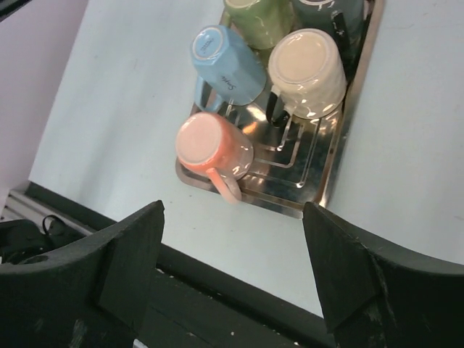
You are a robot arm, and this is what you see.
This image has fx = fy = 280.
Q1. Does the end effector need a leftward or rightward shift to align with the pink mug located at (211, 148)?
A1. Left.

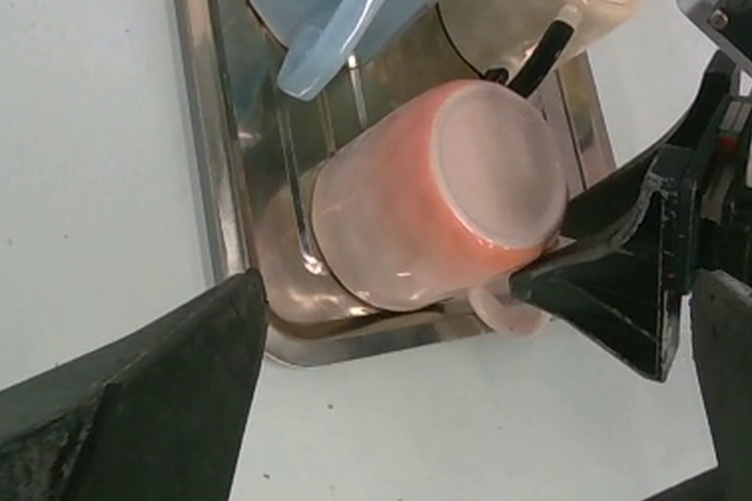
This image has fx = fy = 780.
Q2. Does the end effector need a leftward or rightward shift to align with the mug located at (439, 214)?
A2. Left.

